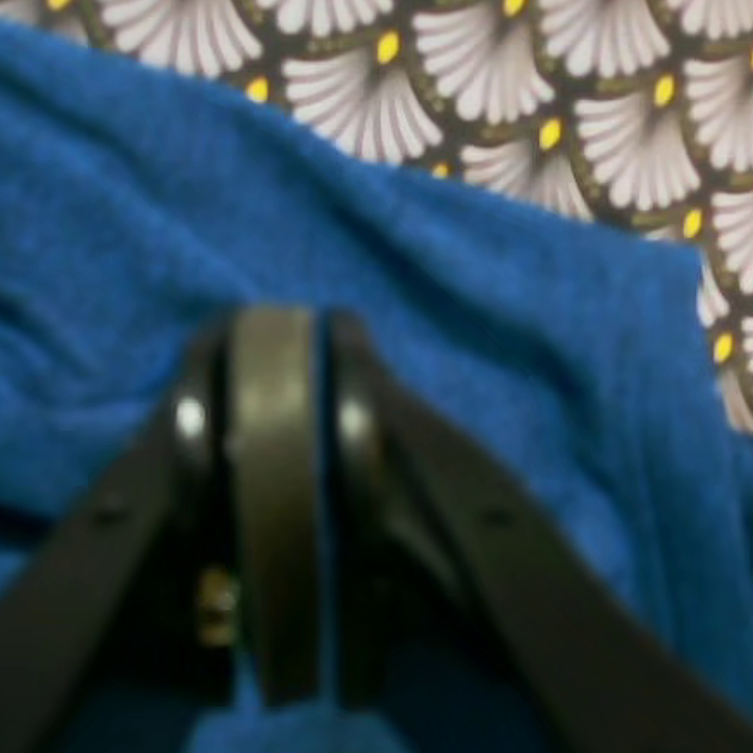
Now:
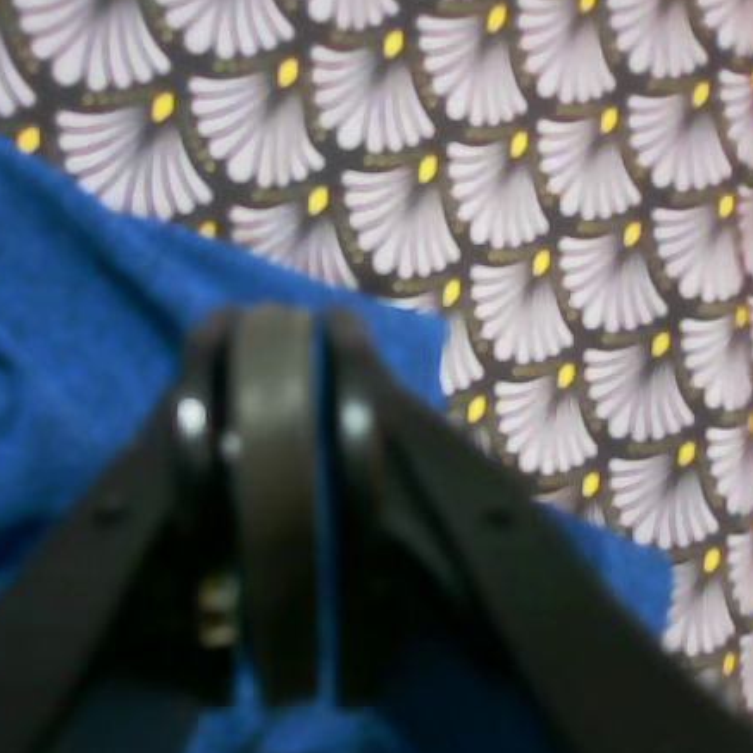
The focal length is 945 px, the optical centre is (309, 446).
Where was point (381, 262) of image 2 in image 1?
[619, 195]
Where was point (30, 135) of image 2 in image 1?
[258, 86]
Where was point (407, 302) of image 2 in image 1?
[651, 235]
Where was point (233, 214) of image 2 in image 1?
[464, 154]
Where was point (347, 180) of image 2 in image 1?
[579, 109]
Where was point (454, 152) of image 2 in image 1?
[690, 71]
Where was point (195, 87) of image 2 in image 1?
[419, 23]
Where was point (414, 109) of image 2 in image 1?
[647, 27]
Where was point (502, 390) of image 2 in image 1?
[749, 326]
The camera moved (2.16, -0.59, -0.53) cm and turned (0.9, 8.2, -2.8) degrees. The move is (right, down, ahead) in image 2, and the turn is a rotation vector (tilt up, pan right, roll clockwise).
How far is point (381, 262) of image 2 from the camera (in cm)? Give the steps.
Match in image 1: (619, 195)
Lens distortion: small
Corrected for the turn = (619, 195) rotated by (-0.9, -8.2, 2.8) degrees = (485, 231)
Shift in x = 485 − 381 = 104 px
Pixels from centre = 485 − 309 = 176 px
Depth = (focal length × move right − pixels from centre × move ahead) ÷ shift = (945 × 2.16 − 176 × (-0.53)) ÷ 104 = (2041.2 − (-93.28)) ÷ 104 = 2134.48 ÷ 104 = 20.5 cm
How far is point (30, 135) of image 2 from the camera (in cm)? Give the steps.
Match in image 1: (258, 86)
Lens distortion: small
Corrected for the turn = (258, 86) rotated by (-0.9, -8.2, 2.8) degrees = (139, 92)
Shift in x = 139 − 30 = 109 px
Pixels from centre = 139 − 309 = -170 px
Depth = (focal length × move right − pixels from centre × move ahead) ÷ shift = (945 × 2.16 − (-170) × (-0.53)) ÷ 109 = (2041.2 − 90.1) ÷ 109 = 1951.1 ÷ 109 = 17.9 cm
